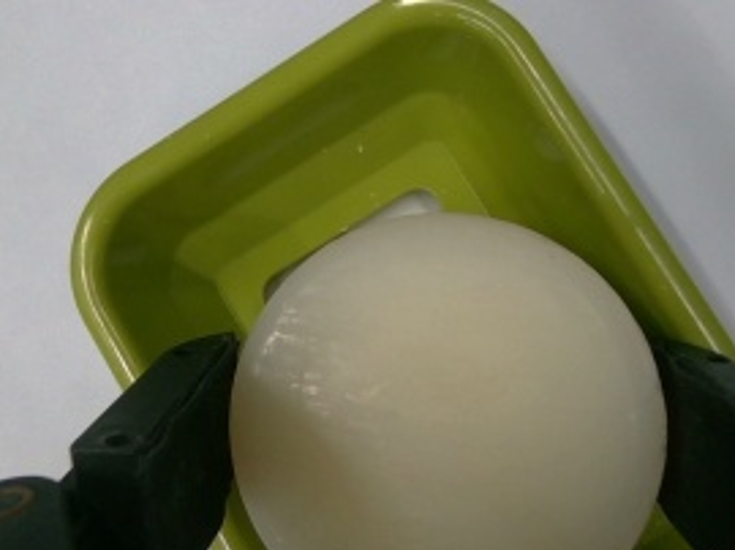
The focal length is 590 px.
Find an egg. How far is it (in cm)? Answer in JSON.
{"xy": [447, 423], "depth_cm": 7.6}
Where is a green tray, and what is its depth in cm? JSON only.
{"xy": [417, 107], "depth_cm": 11.9}
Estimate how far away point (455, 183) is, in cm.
12.4
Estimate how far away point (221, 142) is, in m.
0.103
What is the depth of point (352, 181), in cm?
12.4
